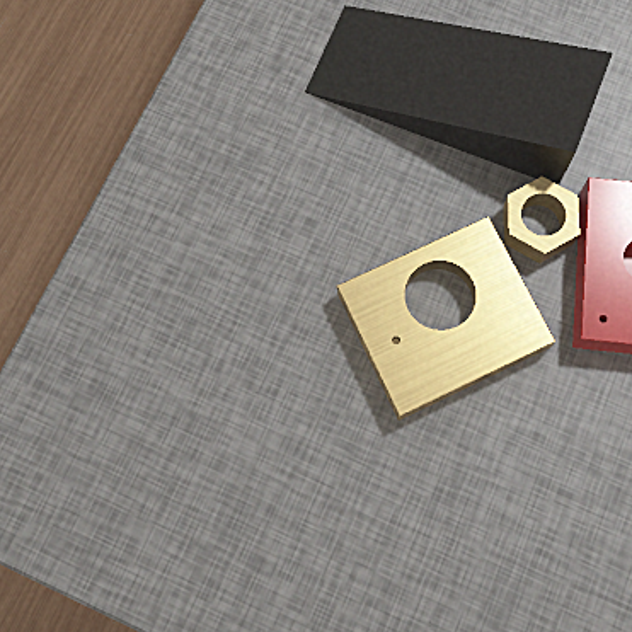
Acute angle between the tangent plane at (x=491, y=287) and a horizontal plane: 0°
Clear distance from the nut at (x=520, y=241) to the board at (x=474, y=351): 0.005 metres
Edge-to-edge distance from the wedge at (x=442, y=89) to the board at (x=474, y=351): 0.038 metres
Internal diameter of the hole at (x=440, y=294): 0.039 metres
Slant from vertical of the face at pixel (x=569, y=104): 71°
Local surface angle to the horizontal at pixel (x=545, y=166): 90°
